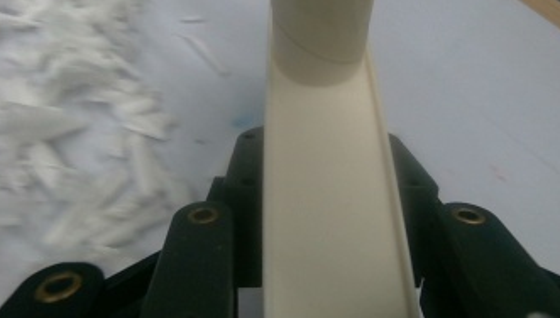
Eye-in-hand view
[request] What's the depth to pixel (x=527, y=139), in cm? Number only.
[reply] 21.6
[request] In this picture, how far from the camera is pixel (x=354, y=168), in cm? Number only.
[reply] 8.1
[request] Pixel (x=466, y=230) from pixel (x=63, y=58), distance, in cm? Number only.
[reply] 17.3
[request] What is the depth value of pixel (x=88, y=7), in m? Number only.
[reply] 0.180
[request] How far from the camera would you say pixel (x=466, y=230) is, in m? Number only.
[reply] 0.067
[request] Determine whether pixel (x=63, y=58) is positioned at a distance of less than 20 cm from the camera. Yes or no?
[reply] yes
